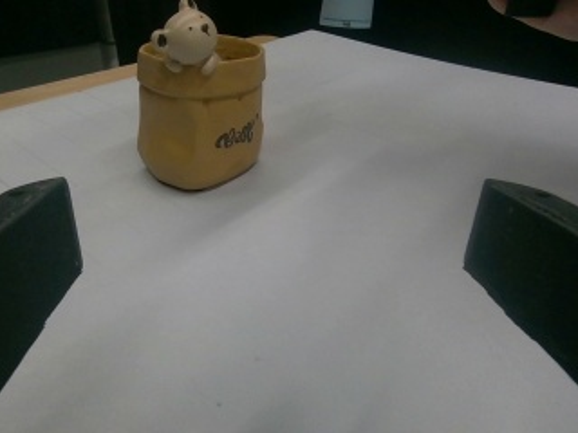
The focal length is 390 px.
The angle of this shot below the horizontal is 37 degrees.
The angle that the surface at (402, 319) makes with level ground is 0 degrees.
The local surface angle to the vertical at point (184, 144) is 12 degrees.
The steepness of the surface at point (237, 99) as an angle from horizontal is 88 degrees.
